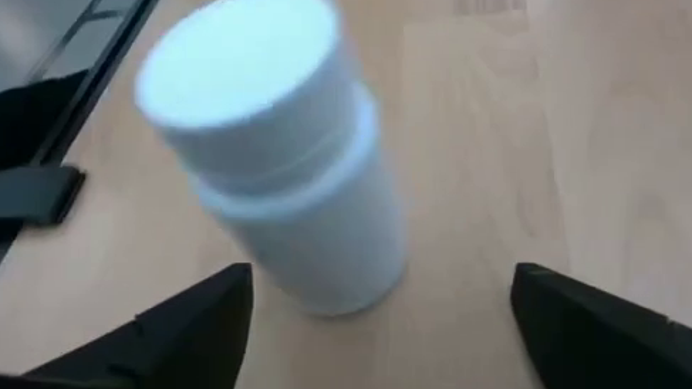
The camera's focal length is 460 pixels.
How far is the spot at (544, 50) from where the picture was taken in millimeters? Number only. 157
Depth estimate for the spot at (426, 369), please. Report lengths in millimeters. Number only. 108
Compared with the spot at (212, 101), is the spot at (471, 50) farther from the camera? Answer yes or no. Yes
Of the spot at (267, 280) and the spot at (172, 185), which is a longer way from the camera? spot at (172, 185)
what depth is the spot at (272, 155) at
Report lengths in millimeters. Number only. 71
